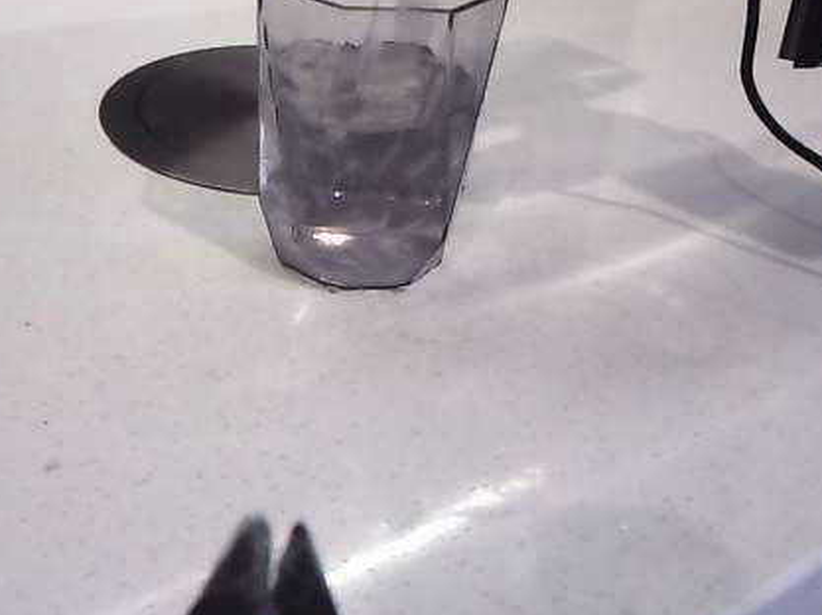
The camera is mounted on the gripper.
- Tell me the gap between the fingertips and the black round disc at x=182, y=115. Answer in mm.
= 336
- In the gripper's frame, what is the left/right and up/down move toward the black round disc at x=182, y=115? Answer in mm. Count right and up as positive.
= (-78, -88)
